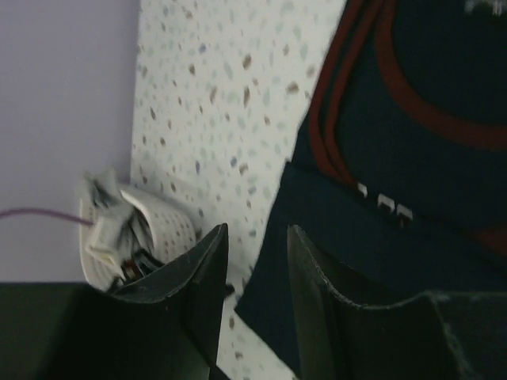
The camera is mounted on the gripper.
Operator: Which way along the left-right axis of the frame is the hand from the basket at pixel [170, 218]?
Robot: right
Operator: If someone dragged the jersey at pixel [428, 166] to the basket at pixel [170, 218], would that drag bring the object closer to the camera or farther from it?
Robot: farther
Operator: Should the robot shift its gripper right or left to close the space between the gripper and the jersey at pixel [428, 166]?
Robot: right
